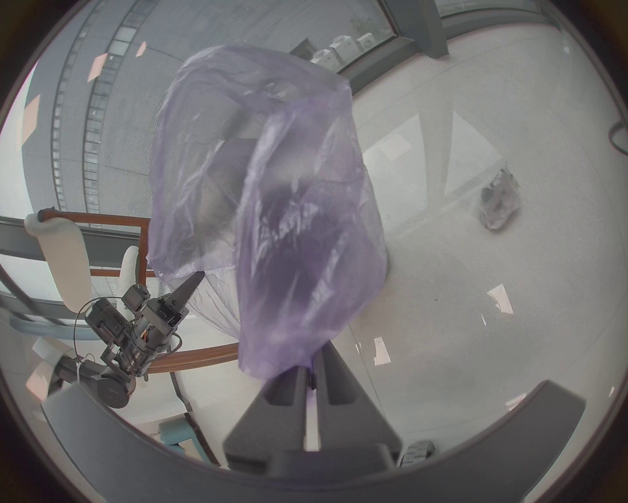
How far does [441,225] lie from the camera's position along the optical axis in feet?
0.912

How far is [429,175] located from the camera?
0.957 ft

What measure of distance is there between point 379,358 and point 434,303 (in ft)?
0.565

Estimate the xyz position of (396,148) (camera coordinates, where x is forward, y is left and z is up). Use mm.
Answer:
(334, -196, 243)

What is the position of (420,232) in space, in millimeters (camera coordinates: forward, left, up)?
(303, -215, 40)

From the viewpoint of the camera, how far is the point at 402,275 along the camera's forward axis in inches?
12.57

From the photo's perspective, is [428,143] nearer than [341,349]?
Yes

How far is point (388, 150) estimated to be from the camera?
13.60 inches

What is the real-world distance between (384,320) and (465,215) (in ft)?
0.881

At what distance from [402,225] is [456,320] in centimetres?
22.0

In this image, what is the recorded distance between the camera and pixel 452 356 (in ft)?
0.791

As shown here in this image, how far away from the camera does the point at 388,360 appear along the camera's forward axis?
318 mm

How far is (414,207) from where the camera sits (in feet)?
1.022

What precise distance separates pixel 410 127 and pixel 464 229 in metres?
0.266

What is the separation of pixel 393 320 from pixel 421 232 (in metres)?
0.190

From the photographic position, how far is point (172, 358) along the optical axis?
259 mm

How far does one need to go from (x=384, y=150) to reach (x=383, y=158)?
24mm

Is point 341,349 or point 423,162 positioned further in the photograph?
point 341,349

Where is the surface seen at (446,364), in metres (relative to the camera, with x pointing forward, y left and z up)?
(0.245, -0.269, -0.225)

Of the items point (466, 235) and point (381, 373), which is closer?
point (466, 235)

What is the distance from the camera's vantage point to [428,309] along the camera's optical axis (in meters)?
0.282
